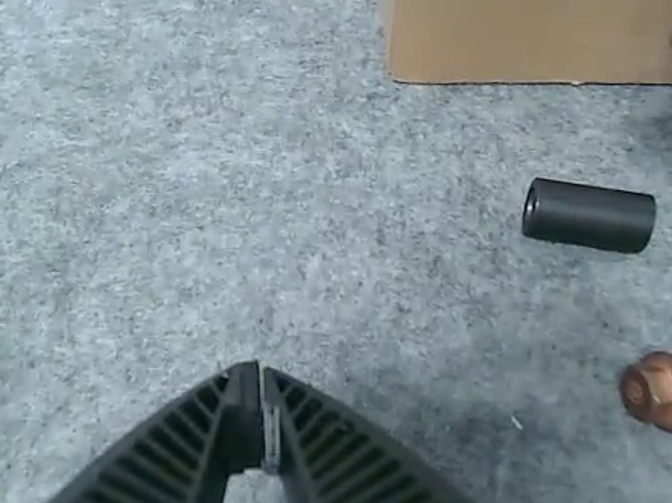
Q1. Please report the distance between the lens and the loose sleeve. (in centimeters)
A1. 20.3cm

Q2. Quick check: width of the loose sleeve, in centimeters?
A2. 1.9cm

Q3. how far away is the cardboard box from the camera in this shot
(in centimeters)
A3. 22.5cm

